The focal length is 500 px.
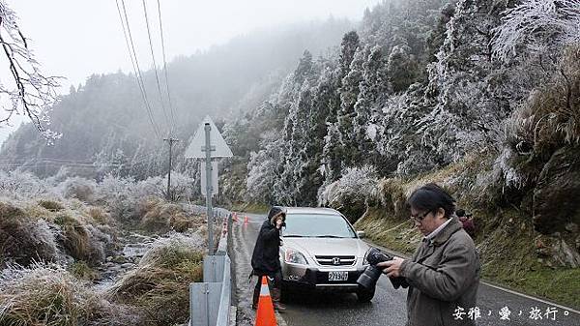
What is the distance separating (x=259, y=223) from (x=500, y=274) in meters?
24.6

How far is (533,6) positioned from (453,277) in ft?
36.8

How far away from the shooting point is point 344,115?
4069 centimetres

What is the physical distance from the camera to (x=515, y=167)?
40.2 ft

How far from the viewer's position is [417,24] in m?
55.1

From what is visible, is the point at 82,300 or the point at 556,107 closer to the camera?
the point at 82,300

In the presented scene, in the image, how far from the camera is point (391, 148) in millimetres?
29188

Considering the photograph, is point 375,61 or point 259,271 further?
point 375,61

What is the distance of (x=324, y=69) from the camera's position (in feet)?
214

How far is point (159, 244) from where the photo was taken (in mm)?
10922

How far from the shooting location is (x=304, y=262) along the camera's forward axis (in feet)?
26.5

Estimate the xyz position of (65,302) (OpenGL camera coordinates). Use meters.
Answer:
(-3.43, -2.12, -7.59)

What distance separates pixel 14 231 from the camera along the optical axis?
42.5ft

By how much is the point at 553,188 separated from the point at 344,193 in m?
19.0

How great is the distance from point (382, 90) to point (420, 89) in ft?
20.2

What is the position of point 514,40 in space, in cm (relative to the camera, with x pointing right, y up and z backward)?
(560, 306, -1241)

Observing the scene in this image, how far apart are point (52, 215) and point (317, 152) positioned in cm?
3113

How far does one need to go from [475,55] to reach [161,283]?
38.2ft

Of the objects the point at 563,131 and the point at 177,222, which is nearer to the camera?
the point at 563,131

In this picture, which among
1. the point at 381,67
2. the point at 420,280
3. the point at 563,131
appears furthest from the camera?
the point at 381,67

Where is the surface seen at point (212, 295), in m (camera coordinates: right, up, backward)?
(-0.87, -1.48, -5.56)

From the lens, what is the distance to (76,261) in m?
15.2

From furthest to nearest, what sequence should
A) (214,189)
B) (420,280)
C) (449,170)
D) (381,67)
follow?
(381,67)
(449,170)
(214,189)
(420,280)
